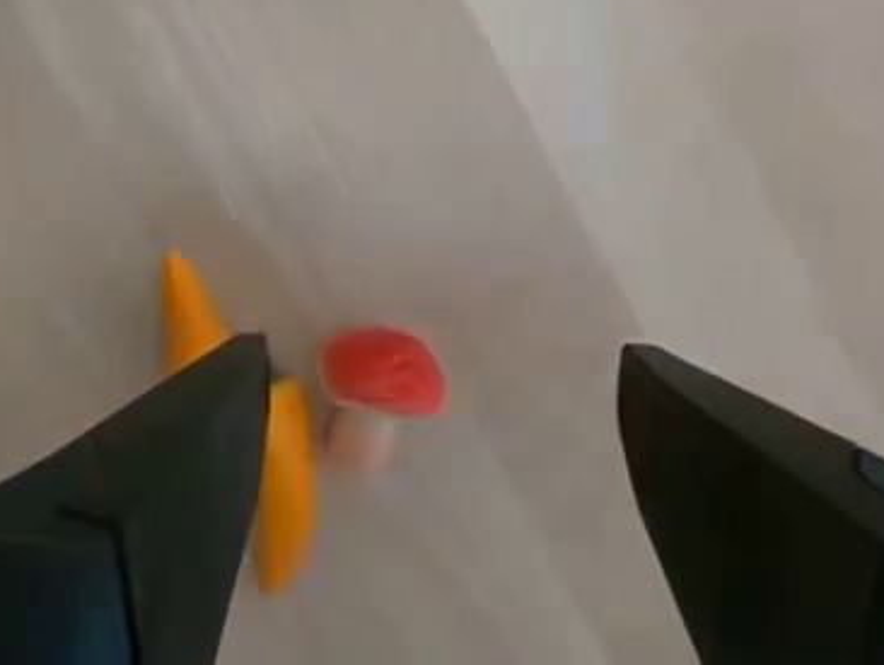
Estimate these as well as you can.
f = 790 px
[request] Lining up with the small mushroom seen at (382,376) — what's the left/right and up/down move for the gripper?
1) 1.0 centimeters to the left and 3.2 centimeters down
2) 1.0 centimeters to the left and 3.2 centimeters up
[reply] 1)
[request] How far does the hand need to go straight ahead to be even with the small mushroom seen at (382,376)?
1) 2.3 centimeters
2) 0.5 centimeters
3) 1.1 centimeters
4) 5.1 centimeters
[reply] 4)
